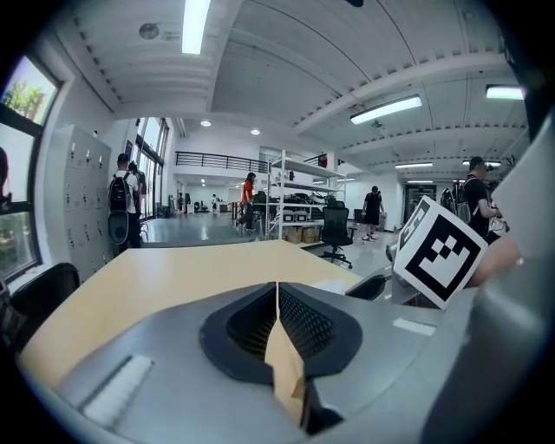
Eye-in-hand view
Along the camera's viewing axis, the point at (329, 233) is 2196 mm out.
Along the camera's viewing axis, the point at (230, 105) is 1820 mm out.
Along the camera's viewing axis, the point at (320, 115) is 1973 mm out.
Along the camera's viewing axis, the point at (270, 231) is 2730 mm out.
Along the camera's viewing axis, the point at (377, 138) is 2496 mm out.
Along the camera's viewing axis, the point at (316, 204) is 2700 mm out.
